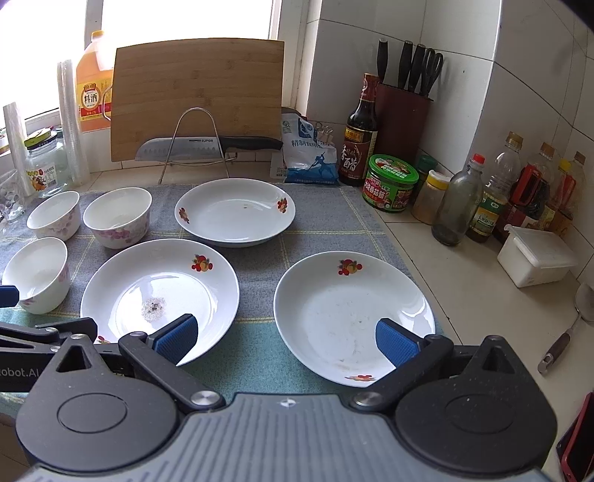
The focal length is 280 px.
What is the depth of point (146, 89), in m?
0.43
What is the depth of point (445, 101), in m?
0.44
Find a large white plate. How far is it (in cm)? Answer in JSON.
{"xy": [155, 281], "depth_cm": 31.3}
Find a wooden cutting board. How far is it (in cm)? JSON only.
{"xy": [232, 77], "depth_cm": 46.8}
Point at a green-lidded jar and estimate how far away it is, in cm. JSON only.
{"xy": [390, 180], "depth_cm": 46.8}
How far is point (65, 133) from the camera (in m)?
0.41
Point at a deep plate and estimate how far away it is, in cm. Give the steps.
Pixel: (232, 213)
Opposite edges: (174, 212), (294, 212)
Size in the image = 294 - 174 = 120 px
Physical size ≈ 18.3 cm
Depth = focal length × physical size / size in the image = 280 × 18.3 / 120 = 42.7 cm
